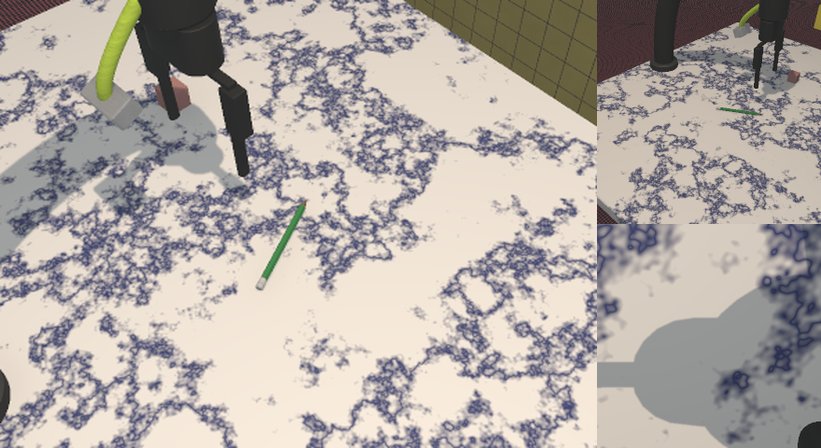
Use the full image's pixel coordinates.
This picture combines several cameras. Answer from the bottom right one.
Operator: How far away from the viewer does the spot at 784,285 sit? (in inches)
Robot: 6.8 inches.
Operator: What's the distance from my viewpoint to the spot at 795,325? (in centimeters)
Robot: 18.0 centimeters.
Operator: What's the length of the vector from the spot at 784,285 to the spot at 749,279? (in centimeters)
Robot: 1.4 centimeters.
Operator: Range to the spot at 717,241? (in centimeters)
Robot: 16.0 centimeters.
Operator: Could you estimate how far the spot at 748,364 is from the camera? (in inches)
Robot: 7.2 inches.
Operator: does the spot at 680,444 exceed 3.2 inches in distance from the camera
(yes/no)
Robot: Yes.
